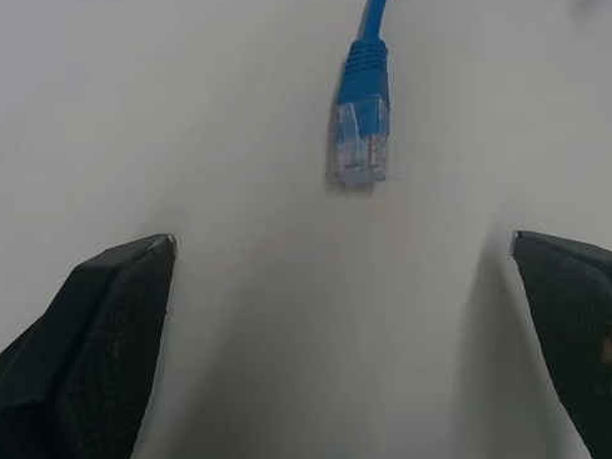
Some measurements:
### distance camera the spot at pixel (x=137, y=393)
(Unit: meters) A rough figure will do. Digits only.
0.08

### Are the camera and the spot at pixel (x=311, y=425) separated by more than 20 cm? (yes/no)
No

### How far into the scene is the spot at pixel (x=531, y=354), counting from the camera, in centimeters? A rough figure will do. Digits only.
10

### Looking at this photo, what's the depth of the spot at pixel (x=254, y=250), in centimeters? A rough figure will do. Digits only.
11

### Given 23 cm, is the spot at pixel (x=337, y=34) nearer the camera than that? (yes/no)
Yes

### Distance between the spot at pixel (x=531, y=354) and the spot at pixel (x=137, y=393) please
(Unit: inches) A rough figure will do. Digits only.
3

